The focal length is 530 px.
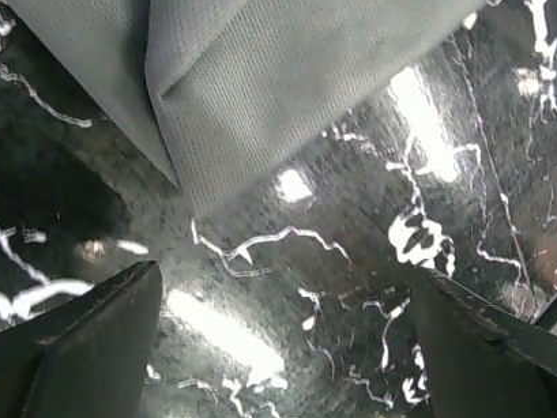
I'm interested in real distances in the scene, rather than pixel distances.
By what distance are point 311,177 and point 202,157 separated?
0.166ft

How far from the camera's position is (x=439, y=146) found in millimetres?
219

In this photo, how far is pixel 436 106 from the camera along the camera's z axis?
0.21 meters

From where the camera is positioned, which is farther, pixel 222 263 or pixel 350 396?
pixel 350 396

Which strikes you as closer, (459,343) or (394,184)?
(459,343)

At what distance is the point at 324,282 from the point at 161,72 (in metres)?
0.12

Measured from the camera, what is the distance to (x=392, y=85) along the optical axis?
18.8 centimetres

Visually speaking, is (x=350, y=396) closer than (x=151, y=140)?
No

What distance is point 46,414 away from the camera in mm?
80

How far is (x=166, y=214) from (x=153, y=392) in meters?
0.08

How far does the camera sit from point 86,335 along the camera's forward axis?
0.10 meters

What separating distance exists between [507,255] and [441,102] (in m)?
0.14

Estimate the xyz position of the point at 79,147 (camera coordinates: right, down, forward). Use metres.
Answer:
(-0.051, -0.016, 0.138)

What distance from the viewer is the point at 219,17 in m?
0.12

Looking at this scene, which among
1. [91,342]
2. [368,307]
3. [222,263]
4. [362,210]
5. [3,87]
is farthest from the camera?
[368,307]

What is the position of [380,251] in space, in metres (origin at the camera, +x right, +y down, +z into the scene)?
(0.045, 0.018, 0.232)

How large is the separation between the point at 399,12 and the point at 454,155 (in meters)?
0.09

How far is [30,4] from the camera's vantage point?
0.12m

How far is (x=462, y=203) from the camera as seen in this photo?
249mm

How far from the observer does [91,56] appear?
0.418ft

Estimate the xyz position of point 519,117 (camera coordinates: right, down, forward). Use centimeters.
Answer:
(11.1, -4.2, 24.1)

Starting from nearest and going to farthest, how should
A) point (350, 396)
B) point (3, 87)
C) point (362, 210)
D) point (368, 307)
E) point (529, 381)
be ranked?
point (529, 381) → point (3, 87) → point (362, 210) → point (368, 307) → point (350, 396)

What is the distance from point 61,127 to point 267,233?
0.08 meters
